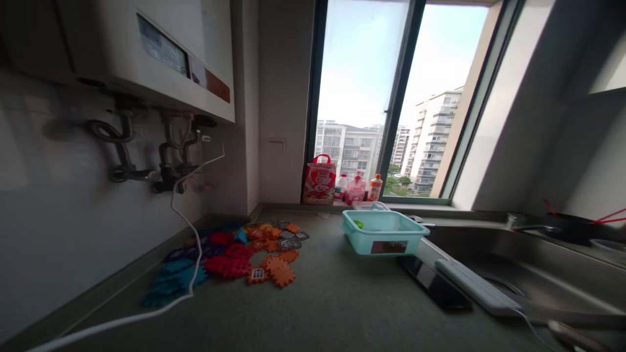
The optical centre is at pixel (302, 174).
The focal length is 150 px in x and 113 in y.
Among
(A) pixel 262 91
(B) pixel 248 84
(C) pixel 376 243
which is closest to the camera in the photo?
(C) pixel 376 243

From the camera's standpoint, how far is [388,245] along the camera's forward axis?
480 millimetres

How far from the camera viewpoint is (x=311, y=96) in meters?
0.757

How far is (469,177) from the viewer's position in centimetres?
84.9

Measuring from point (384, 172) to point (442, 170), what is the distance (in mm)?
485

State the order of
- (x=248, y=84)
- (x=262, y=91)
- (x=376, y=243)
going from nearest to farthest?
(x=376, y=243) < (x=248, y=84) < (x=262, y=91)

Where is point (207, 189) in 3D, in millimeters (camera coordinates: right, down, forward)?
(-389, 82, 616)

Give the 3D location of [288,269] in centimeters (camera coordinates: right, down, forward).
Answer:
(-3.8, 34.0, 40.6)

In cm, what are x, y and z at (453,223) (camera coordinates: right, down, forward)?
(75.0, 32.7, 75.4)

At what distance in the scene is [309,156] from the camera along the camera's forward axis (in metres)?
0.890

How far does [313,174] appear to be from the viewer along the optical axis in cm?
72.4

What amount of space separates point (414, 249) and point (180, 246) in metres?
0.775

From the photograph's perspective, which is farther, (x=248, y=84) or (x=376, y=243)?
(x=248, y=84)

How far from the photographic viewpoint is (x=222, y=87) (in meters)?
0.426

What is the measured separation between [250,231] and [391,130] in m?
0.930

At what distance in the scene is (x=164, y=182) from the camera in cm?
41.9

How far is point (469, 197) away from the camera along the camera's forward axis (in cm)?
84.1

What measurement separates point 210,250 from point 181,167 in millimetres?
355

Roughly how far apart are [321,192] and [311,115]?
541mm

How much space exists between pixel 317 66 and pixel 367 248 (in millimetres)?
1044

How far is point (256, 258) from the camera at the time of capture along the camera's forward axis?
1.472ft
